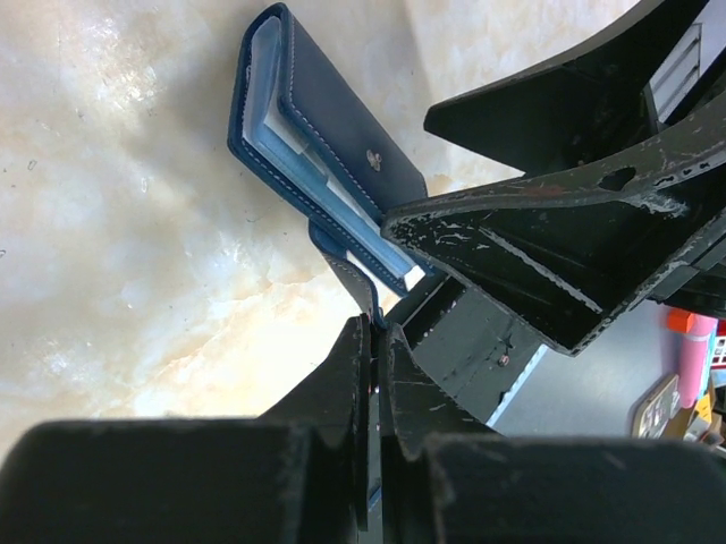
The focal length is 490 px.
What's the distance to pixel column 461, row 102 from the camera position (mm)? 216mm
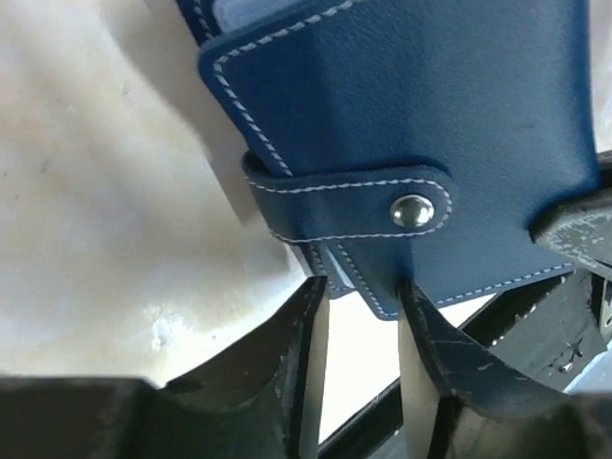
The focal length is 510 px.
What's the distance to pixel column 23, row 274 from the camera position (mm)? 113mm
